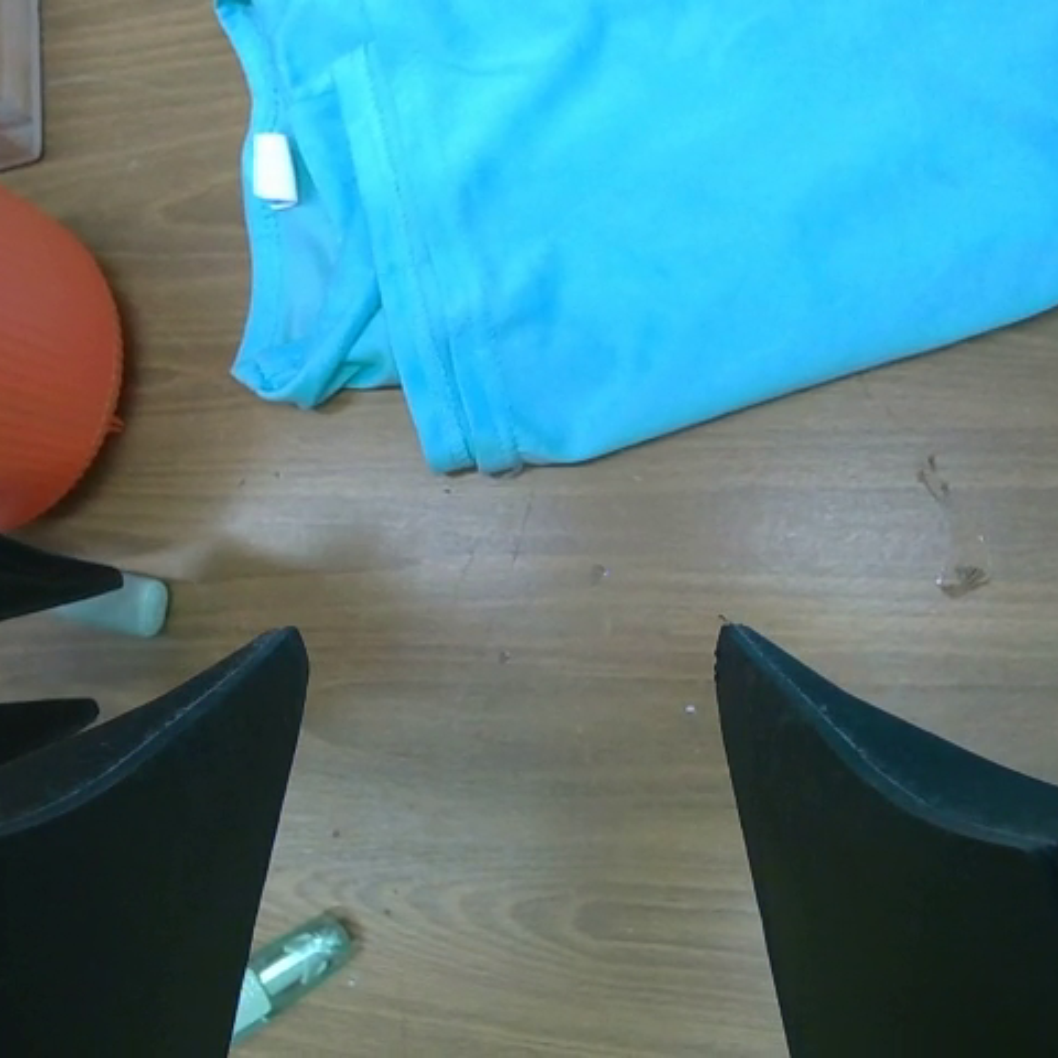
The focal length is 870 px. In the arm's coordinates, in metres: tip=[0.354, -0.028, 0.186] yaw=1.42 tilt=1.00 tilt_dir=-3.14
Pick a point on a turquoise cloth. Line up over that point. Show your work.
Turquoise cloth: pixel (607, 225)
Where the gripper would land: (636, 636)
Offset right in the picture ≈ -0.004 m
Offset up in the picture ≈ 0.147 m
Picture right, in the arm's axes = (cos(yaw), sin(yaw)) = (cos(1.42), sin(1.42)) = (0.150, 0.989)
Picture up, in the arm's axes = (-sin(yaw), cos(yaw)) = (-0.989, 0.150)
Move = offset right × picture right + offset up × picture up = -0.004 × (0.150, 0.989) + 0.147 × (-0.989, 0.150) = (-0.146, 0.018) m
New position = tip + move = (0.354, -0.028) + (-0.146, 0.018) = (0.208, -0.010) m
Length of the move = √((-0.146)² + 0.018²) = 0.147 m
Lined up before the move (within 0.02 m)? 0.147 ≥ 0.02, so no
